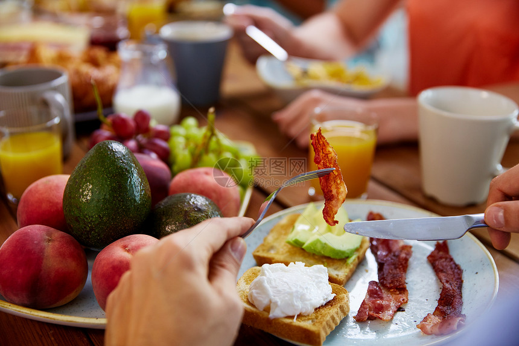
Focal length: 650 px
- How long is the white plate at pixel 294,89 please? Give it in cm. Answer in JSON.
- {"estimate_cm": 20.7}
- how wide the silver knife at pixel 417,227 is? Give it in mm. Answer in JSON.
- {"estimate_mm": 19}
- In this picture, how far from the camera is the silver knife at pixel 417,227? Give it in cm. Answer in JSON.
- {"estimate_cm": 56.3}
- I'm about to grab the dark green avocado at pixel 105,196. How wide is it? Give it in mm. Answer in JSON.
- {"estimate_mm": 75}
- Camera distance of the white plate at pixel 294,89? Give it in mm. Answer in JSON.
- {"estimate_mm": 1003}
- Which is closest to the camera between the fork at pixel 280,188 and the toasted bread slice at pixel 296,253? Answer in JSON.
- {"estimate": "fork"}
